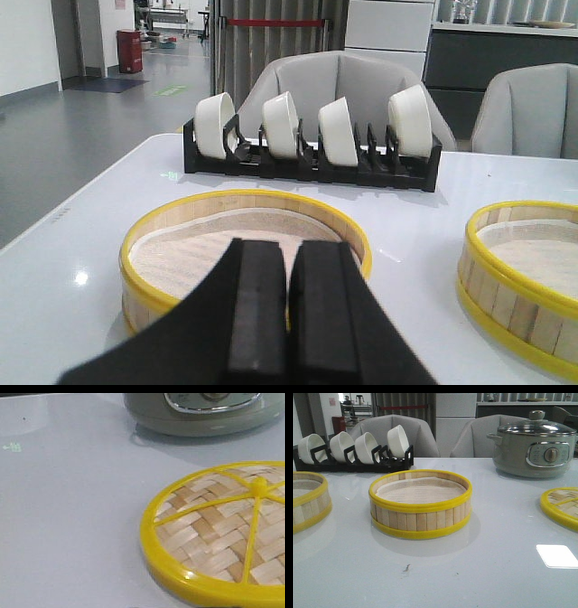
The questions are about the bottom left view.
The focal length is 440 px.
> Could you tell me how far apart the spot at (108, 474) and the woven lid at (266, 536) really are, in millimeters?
Roughly 258 mm in a straight line.
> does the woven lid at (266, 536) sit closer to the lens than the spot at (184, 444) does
yes
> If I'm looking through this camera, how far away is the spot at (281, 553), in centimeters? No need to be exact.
33 cm or so.
